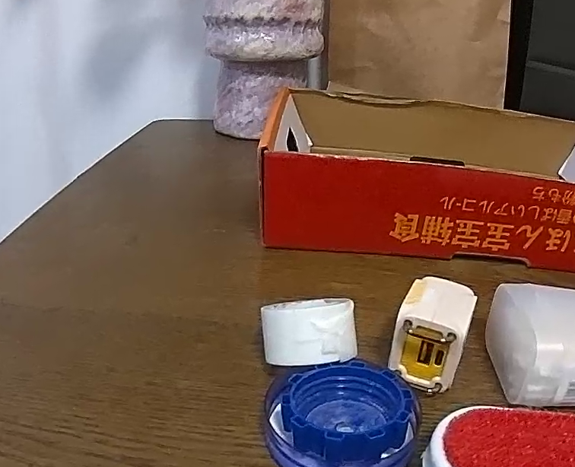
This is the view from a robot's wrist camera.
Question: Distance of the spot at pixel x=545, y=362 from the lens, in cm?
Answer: 23.4

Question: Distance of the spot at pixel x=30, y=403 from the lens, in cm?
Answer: 24.5

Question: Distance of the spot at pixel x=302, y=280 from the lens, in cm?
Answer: 35.3

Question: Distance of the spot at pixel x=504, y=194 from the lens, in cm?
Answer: 35.7

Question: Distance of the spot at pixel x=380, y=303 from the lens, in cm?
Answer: 33.3

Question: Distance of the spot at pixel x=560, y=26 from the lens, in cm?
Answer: 52.4

